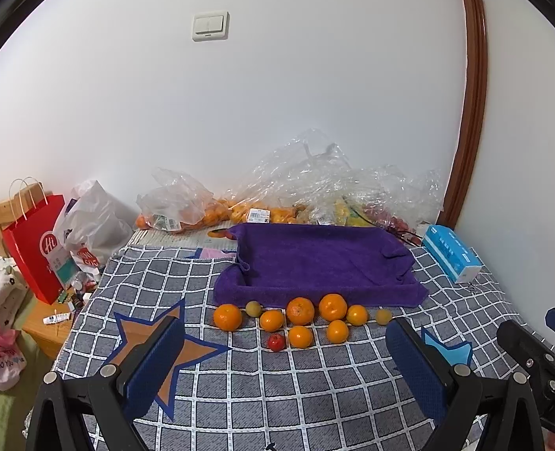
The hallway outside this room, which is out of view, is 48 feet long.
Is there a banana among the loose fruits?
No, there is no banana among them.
Where along the depth axis is the small greenish fruit at (254, 308), counting from the camera, in millimeters?
343 mm.
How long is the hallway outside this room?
The hallway is 48 feet long.
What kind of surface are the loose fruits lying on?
A checked cloth with star shapes
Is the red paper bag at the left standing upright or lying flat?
The red paper bag is standing upright.
